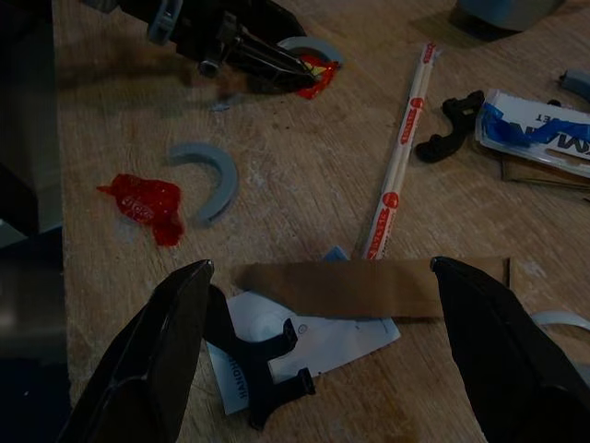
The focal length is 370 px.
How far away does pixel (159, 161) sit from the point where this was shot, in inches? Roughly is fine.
9 inches.
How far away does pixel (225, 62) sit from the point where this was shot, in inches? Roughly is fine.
10 inches.
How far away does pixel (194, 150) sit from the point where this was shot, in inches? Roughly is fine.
9 inches.
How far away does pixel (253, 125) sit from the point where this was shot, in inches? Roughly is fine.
10 inches.
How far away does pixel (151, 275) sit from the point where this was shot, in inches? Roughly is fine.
7 inches.
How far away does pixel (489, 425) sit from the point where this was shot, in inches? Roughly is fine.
3 inches.
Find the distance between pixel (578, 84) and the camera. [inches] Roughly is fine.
10 inches.
